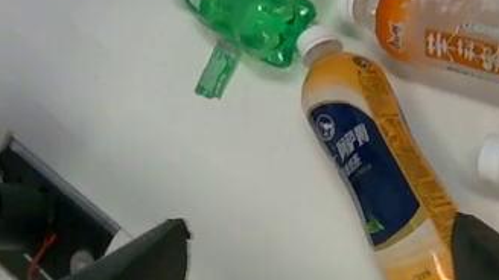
> If a tape measure were stretched from the white cap at (495, 165) to the dark blue label at (349, 134), which way would it unroll in the image, left or right?
A: right B: left
B
> Turning the picture a quarter turn clockwise, is the white cap at (495, 165) then below or above the dark blue label at (349, 134)?
A: above B: below
B
